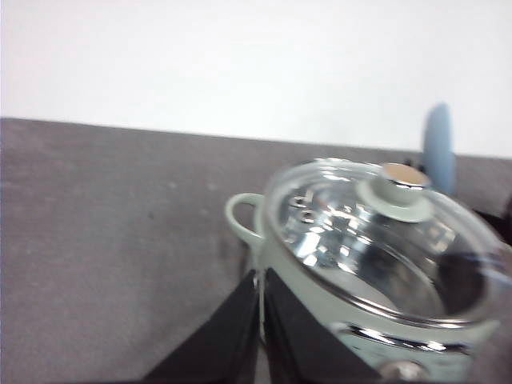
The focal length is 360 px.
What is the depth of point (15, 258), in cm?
42.4
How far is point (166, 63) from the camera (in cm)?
69.6
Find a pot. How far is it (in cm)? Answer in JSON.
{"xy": [395, 267], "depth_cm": 45.5}
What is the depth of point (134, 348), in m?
0.357
